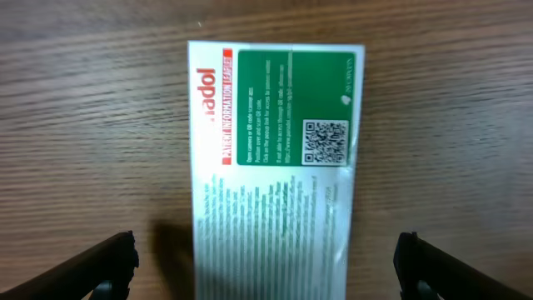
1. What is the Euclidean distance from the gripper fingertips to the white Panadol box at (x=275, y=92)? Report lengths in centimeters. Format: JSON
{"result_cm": 5.3}
